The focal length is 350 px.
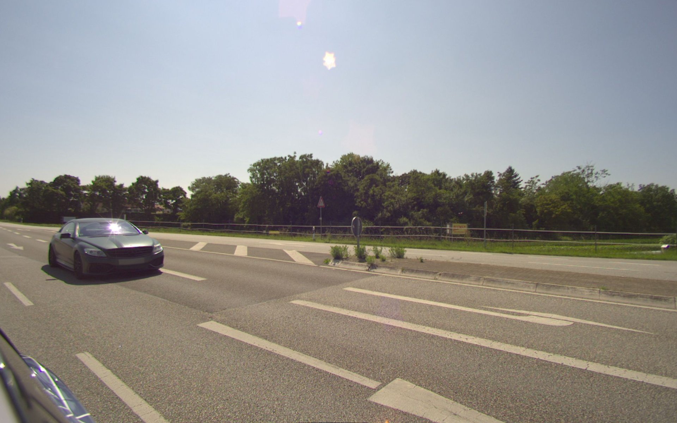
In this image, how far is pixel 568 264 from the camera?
1218 cm

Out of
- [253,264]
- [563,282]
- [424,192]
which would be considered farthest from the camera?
[424,192]

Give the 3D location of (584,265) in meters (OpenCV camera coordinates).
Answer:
(8.40, 1.80, 11.79)

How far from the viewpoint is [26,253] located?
14518 millimetres

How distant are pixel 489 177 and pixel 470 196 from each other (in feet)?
25.0

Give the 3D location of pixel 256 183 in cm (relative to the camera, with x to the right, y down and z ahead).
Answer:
(-1477, -506, 6818)

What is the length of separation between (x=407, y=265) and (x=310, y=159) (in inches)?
2436

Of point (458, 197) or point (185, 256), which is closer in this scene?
point (185, 256)

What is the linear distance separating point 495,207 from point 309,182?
36925 millimetres

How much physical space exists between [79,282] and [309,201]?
5916cm

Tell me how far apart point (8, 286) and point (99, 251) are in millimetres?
2075

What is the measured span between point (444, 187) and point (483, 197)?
717 cm

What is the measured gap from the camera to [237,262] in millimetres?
11173

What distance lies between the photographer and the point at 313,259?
39.0ft

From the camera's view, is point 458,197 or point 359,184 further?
point 359,184

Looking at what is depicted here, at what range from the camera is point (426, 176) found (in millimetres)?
68292

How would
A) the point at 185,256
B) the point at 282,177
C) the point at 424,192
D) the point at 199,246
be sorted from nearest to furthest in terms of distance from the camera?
1. the point at 185,256
2. the point at 199,246
3. the point at 424,192
4. the point at 282,177

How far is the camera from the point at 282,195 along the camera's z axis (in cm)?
6445

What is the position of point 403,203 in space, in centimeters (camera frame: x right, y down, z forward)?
(1084, -96, 5408)

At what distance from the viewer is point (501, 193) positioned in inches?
3046

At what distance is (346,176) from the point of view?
68.8m

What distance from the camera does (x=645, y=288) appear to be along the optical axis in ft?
20.3

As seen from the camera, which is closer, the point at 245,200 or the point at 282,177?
the point at 282,177
